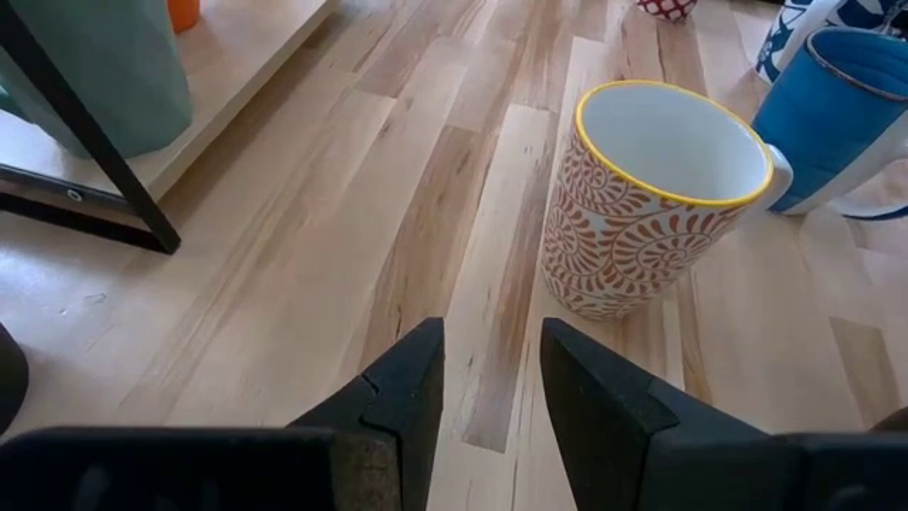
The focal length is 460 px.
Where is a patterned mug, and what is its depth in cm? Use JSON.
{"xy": [670, 168], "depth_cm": 24.0}
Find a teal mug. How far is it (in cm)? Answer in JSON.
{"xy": [105, 40], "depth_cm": 19.7}
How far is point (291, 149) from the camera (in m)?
0.323
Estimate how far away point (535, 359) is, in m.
0.244
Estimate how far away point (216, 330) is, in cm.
23.5
